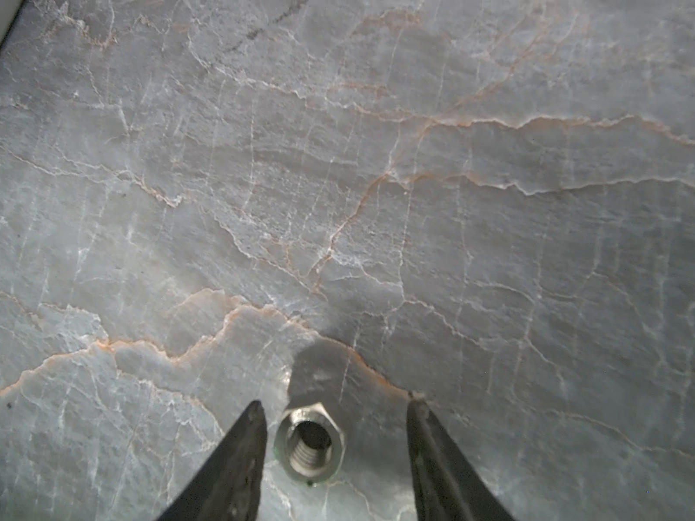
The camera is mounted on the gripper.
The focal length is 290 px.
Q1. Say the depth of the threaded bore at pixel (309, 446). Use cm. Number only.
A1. 10.6

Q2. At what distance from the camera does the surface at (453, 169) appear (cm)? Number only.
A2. 10.5

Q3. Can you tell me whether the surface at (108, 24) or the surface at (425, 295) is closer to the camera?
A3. surface at (425, 295)

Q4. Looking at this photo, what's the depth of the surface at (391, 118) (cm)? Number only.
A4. 10.8

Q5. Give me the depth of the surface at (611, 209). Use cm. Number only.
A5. 9.8

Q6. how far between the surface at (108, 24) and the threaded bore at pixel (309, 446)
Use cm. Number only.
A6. 19.1

